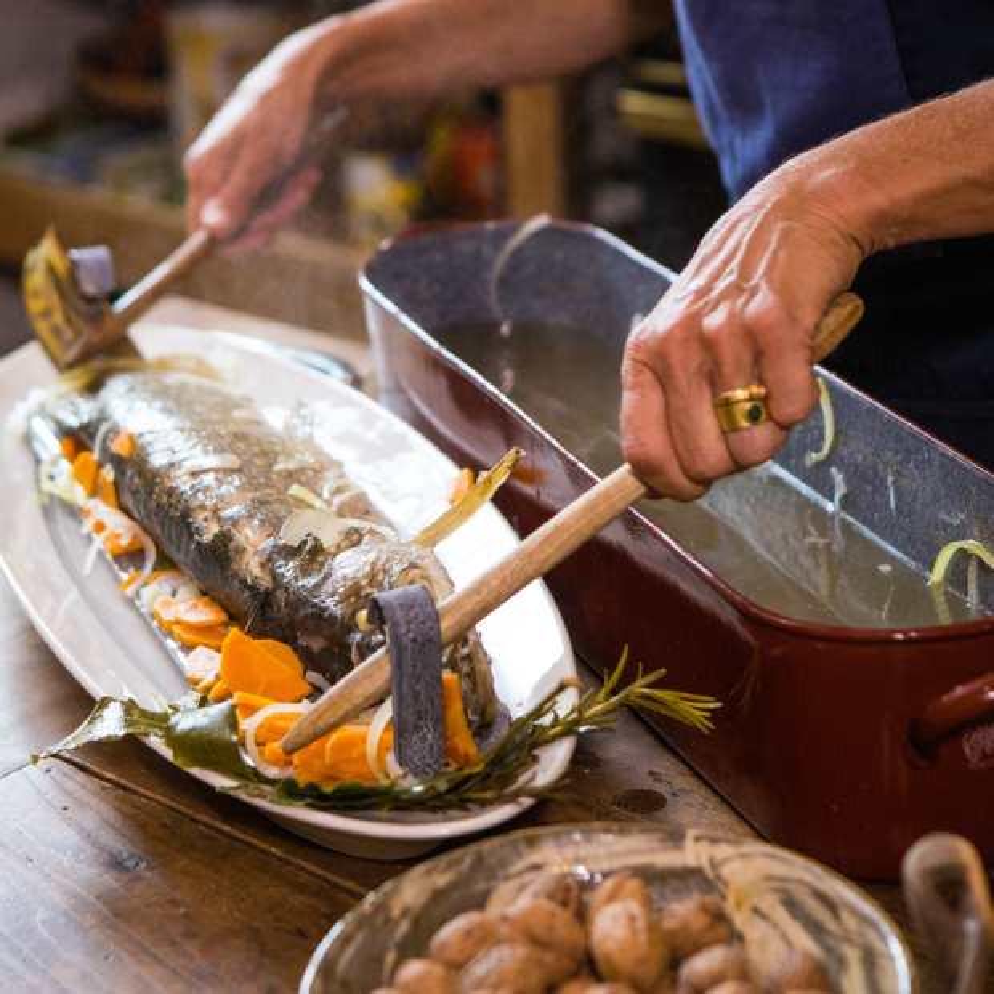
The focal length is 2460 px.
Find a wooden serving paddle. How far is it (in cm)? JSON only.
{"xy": [521, 563], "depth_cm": 108.0}
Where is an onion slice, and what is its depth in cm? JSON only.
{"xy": [828, 425], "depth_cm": 131.5}
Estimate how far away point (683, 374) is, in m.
1.087
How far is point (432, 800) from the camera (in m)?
1.071
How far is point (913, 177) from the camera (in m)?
1.150
